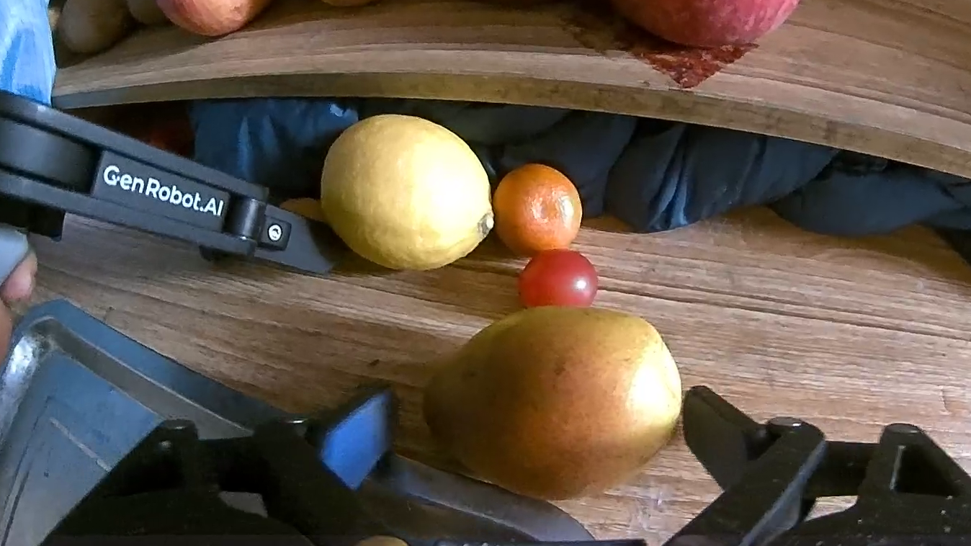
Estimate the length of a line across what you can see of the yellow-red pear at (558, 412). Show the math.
Actual span ≈ 4.9 cm
Opposite edges: (512, 314), (597, 493)
Apparent span = √((597 − 512)² + (493 − 314)²) = 198 px
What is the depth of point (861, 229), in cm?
18.8
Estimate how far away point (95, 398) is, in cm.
16.9
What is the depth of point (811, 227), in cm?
19.7
